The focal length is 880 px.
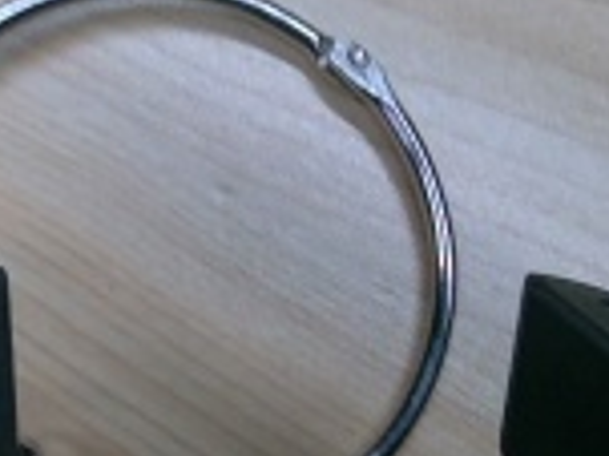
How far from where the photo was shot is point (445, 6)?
0.493 feet

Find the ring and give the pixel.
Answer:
(437, 252)

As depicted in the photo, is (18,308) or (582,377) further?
(18,308)

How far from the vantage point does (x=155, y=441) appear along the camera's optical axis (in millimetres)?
126

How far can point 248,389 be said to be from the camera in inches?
5.14

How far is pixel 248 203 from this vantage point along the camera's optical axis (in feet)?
0.449

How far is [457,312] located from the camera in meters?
0.139

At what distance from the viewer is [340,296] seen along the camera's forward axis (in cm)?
13.6

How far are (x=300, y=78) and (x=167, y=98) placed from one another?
21 mm

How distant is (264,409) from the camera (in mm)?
130

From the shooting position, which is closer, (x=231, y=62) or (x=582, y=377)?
(x=582, y=377)

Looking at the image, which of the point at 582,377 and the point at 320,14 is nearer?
the point at 582,377

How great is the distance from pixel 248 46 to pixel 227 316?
0.043 m

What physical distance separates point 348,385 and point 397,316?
13 millimetres

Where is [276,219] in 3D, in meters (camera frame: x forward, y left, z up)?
(0.137, 0.005, 0.001)

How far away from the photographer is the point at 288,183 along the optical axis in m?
0.139

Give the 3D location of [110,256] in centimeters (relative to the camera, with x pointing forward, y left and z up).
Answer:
(13.1, 3.0, -0.4)
